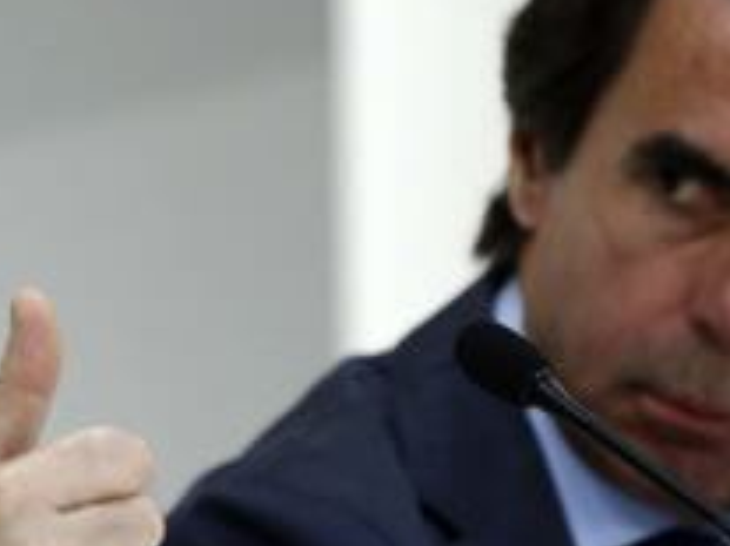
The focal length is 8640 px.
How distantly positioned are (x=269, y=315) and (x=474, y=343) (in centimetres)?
358

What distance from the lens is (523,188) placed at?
6.03m

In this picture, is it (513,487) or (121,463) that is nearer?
(121,463)

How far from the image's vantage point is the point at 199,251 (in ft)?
27.2

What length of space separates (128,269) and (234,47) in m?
0.24

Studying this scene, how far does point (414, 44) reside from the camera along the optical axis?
8.46 meters

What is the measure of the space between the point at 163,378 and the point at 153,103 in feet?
0.89

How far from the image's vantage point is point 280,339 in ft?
27.3

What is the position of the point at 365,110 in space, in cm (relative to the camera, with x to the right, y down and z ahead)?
(0, -16, 839)

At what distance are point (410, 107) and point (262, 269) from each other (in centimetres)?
25

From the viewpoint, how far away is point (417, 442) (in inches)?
225

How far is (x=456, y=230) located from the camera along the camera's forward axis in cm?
847

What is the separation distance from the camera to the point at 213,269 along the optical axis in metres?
8.30

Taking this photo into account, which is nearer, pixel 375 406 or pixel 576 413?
pixel 576 413

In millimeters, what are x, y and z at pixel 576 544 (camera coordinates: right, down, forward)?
(138, 178, 5666)

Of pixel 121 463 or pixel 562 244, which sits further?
pixel 562 244

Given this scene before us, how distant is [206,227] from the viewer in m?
8.29

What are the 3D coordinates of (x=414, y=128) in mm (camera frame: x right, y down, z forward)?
(48, -141, 8443)

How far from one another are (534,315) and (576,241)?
61 millimetres

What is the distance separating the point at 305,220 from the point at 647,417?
2.61 meters

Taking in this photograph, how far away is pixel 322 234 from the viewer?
27.3 feet
